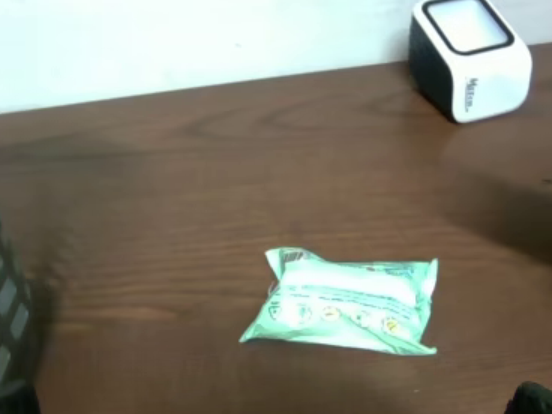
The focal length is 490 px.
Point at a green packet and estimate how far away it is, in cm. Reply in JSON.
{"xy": [350, 305], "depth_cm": 31.5}
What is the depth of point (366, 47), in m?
0.59
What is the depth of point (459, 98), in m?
0.47
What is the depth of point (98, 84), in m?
0.59
